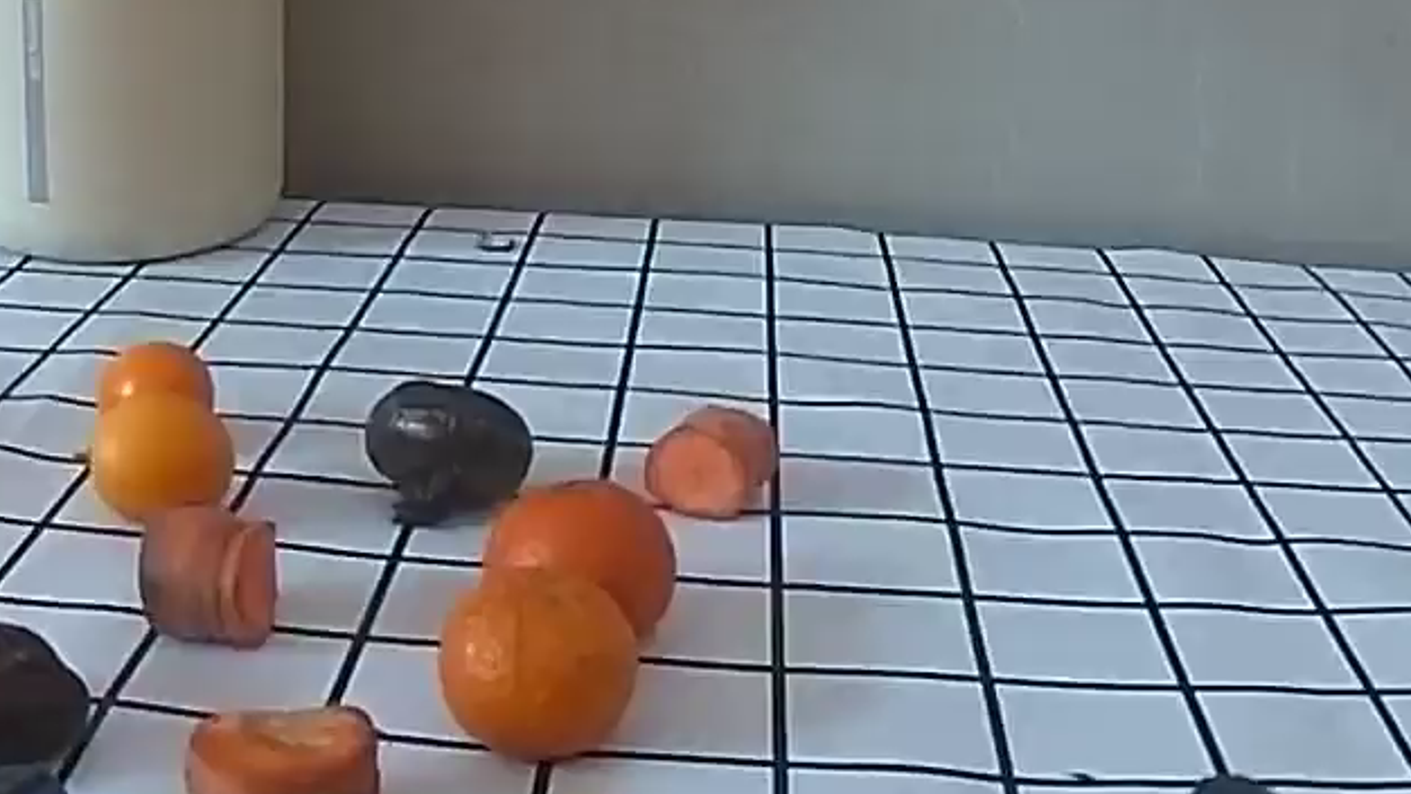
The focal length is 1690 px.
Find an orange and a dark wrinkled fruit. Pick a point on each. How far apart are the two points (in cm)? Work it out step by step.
Orange: at (539, 653), depth ≈ 32.3 cm
Dark wrinkled fruit: at (451, 450), depth ≈ 42.6 cm
Difference in the image plane ≈ 4.5 cm
Depth difference = 42.6 - 32.3 = 10.3 cm
Straight-line distance = √(difference in the image plane² + depth difference²) = √(4.5² + 10.3²) = 11.2 cm
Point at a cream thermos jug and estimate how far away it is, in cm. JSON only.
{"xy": [113, 32], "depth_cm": 58.4}
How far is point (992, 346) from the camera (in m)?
0.58
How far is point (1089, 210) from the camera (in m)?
0.71
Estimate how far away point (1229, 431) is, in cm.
51.5
